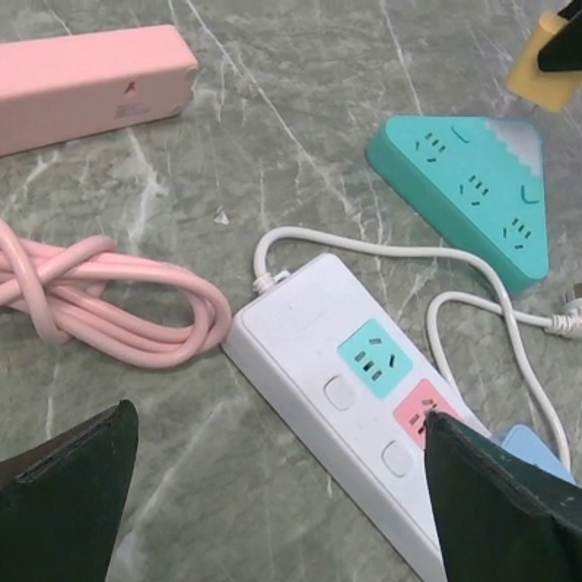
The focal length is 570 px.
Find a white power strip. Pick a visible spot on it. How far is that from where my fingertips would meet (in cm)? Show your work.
Where the fingertips would meet: at (278, 421), depth ≈ 14.9 cm
White power strip: at (318, 346), depth ≈ 28.0 cm
Ahead = object depth − fingertip depth = 28.0 − 14.9 = 13.1 cm
Right of the fingertips ≈ 1.4 cm
Down from the fingertips ≈ -2.1 cm
Total distance = √(ahead² + right² + down²) = √(13.1² + 1.4² + (-2.1)²) = 13.3 cm
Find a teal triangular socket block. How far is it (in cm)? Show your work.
Pixel: (470, 171)
Opposite edges: (421, 116), (547, 239)
Apparent span = √((547 − 421)² + (239 − 116)²) = 176 px
Actual span ≈ 12.3 cm
Depth = focal length × actual span / apparent span = 570 × 12.3 / 176 = 39.8 cm
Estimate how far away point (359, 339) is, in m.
0.293
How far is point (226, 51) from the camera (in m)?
0.387
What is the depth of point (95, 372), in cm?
25.7
